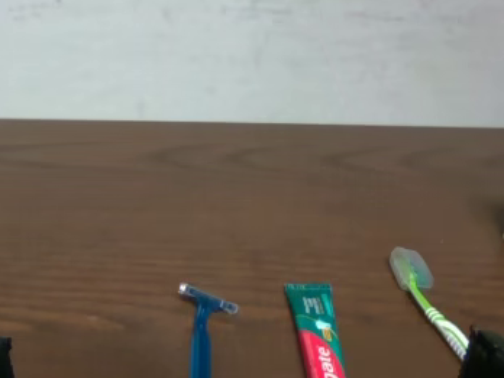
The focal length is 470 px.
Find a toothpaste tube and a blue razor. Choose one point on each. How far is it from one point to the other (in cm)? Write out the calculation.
Toothpaste tube: pixel (307, 294), depth ≈ 34.1 cm
Blue razor: pixel (207, 301), depth ≈ 33.9 cm
Difference across the image ≈ 7.2 cm
Depth difference = 34.1 - 33.9 = 0.2 cm
Straight-line distance = sqrt(difference across the image^2 + depth difference^2) = sqrt(7.2^2 + 0.2^2) = 7.2 cm
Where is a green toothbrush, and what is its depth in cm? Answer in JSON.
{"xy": [407, 264], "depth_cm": 37.3}
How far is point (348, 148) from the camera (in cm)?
57.6
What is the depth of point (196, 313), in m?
0.331
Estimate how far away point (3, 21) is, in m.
0.543
